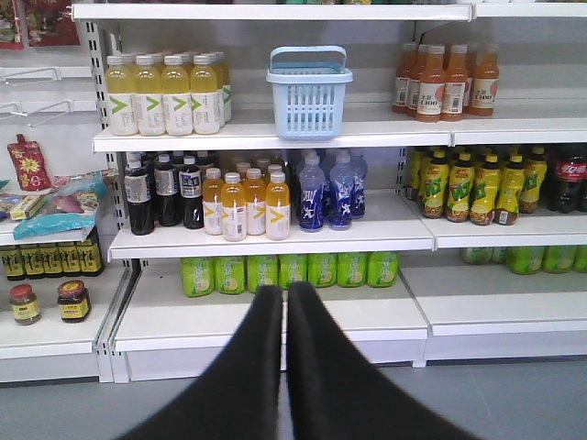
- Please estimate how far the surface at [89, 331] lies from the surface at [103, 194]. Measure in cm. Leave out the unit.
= 39
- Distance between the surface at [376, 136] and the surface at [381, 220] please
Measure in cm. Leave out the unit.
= 33
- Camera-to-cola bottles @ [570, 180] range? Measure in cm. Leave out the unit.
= 135
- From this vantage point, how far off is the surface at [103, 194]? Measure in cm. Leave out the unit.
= 133
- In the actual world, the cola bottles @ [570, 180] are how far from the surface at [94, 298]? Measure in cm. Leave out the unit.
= 148
